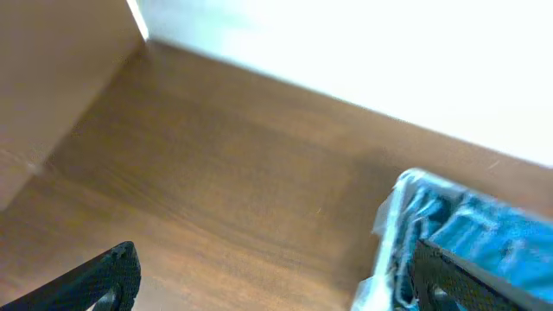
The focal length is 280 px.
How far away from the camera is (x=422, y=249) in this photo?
0.089 m

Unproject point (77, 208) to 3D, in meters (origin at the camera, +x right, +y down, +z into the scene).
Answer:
(-0.399, 0.104, 0.552)

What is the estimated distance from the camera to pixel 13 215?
1.774 feet

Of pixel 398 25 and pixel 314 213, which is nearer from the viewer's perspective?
pixel 398 25

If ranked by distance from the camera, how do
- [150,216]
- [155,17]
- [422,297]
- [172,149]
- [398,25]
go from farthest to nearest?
[155,17] > [172,149] > [150,216] > [398,25] > [422,297]

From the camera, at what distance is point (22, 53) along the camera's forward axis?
19.00 inches

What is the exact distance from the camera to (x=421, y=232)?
1.465 feet

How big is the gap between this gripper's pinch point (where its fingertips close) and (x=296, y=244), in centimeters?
47.0

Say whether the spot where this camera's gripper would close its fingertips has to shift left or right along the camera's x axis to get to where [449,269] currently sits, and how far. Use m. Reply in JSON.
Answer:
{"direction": "right", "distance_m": 0.047}

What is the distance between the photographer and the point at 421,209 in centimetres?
45.9

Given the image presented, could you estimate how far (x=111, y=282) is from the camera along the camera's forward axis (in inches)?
3.13

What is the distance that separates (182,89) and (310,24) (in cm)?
34.0

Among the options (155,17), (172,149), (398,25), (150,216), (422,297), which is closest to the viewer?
(422,297)

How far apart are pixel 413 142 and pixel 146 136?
0.612m

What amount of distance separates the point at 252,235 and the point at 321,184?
0.586ft

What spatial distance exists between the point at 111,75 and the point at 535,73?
88.6 centimetres

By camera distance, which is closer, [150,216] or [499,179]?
[150,216]

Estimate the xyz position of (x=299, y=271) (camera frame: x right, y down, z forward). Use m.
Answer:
(0.040, 0.215, 0.523)

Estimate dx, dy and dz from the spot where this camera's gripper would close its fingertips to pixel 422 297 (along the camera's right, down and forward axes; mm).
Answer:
(47, 11, -7)

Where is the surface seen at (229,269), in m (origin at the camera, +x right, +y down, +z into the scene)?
(-0.090, 0.209, 0.519)

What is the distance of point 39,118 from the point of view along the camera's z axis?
1.808 feet

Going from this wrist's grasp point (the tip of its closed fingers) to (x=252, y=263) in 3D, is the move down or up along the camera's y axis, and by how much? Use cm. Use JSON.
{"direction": "down", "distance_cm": 16.6}

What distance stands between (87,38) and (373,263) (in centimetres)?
75.0

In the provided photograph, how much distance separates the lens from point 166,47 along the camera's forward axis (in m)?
0.740

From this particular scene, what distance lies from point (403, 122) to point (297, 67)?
11.27 inches

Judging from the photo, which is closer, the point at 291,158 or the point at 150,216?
the point at 150,216

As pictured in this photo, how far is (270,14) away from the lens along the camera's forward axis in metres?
0.568
